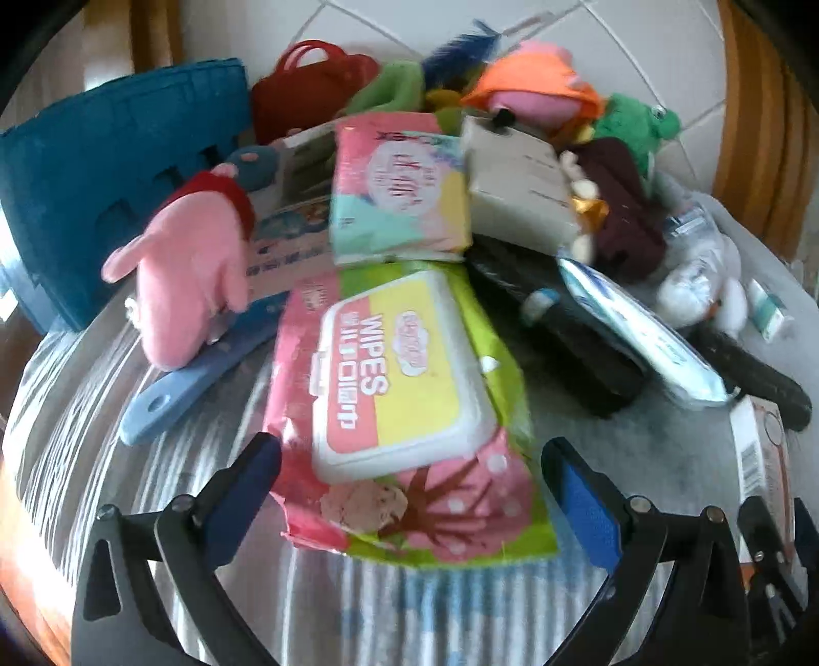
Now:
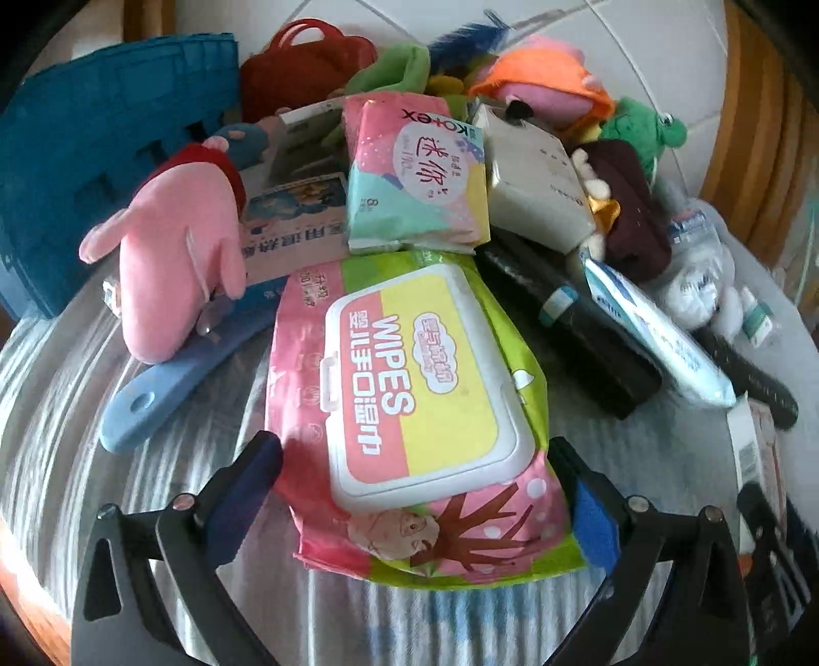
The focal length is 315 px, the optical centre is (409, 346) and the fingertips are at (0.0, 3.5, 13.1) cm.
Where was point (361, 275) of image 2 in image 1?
[355, 283]
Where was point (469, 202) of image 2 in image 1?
[444, 212]
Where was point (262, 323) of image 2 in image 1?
[269, 332]
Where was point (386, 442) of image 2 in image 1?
[361, 418]
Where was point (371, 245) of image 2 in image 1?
[354, 260]
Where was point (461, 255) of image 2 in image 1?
[449, 263]
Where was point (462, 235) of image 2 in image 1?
[438, 243]
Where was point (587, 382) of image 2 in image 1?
[570, 381]
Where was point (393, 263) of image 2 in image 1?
[383, 272]
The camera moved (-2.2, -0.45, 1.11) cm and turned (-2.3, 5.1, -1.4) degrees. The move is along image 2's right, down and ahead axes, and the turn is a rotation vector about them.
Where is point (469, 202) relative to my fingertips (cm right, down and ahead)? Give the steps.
Same point in image 1: (444, 212)
Lens distortion: small
With the camera's turn undone = (444, 212) rotated by (2.3, -5.1, 1.4) degrees = (420, 198)
Disparity in x = 420 − 469 = -49 px
Pixels from centre = 420 − 409 = 11 px
Depth = (focal length × move right − pixels from centre × move ahead) ÷ disparity = (315 × (-2.2) − 11 × 1.11) ÷ (-49) = (-693 − 12.21) ÷ (-49) = -705.21 ÷ (-49) = 14.4 cm
Right of the camera ≈ 3.0 cm
Down from the camera ≈ -7.2 cm
From the fingertips = (right, down, depth) − fingertips = (3.0, -7.2, 14.4) − (0.0, 3.5, 13.1) = (3.0, -10.7, 1.3) cm
Is that point where the fingertips would close? no
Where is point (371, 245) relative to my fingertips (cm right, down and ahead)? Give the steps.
Same point in image 1: (354, 260)
Lens distortion: small
With the camera's turn undone = (354, 260) rotated by (2.3, -5.1, 1.4) degrees = (326, 243)
Disparity in x = 326 − 371 = -45 px
Pixels from centre = 326 − 409 = -83 px
Depth = (focal length × move right − pixels from centre × move ahead) ÷ disparity = (315 × (-2.2) − (-83) × 1.11) ÷ (-45) = (-693 − (-92.13)) ÷ (-45) = -600.87 ÷ (-45) = 13.4 cm
Right of the camera ≈ -1.6 cm
Down from the camera ≈ -4.5 cm
From the fingertips = (right, down, depth) − fingertips = (-1.6, -4.5, 13.4) − (0.0, 3.5, 13.1) = (-1.6, -8.0, 0.3) cm
Is that point where the fingertips would close? no
